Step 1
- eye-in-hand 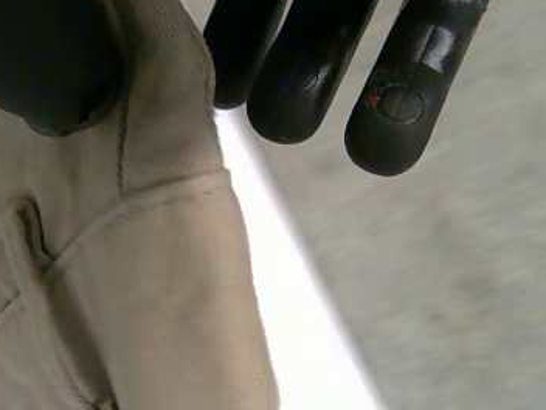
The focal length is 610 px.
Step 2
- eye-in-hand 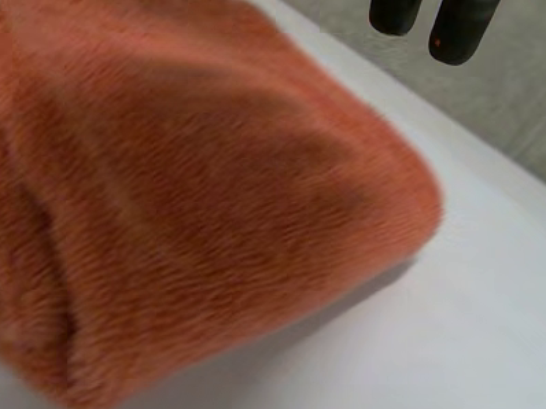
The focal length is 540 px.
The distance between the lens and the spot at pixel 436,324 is 25 cm.
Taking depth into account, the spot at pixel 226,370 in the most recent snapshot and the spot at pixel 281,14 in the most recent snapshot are 62 cm apart.
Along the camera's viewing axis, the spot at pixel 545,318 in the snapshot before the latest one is 65 cm out.
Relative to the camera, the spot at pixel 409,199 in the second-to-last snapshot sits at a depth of 69 cm.
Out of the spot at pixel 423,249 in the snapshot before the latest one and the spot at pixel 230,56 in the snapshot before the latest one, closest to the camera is the spot at pixel 230,56 in the snapshot before the latest one.
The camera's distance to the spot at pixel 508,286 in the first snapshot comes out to 66 cm.
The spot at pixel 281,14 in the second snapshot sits 70 cm from the camera.
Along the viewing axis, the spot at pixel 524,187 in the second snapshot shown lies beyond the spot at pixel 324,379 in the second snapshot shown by 36 cm.
